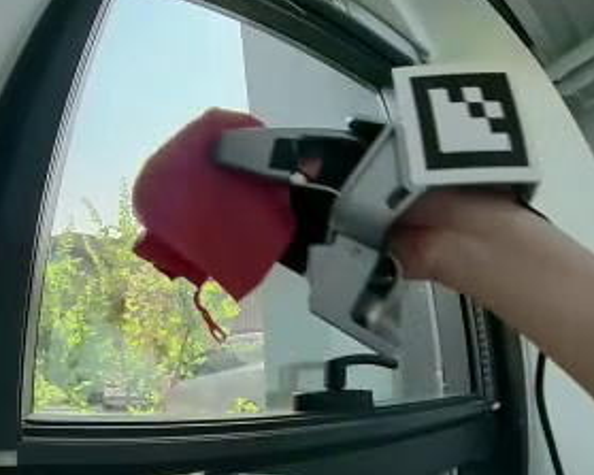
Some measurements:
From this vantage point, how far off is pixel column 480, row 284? 171 mm.
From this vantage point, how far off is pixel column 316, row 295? 191 mm.
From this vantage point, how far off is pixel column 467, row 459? 409 mm.
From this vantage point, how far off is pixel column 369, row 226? 166 mm.
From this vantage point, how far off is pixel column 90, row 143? 328 mm.
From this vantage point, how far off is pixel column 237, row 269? 212 mm.
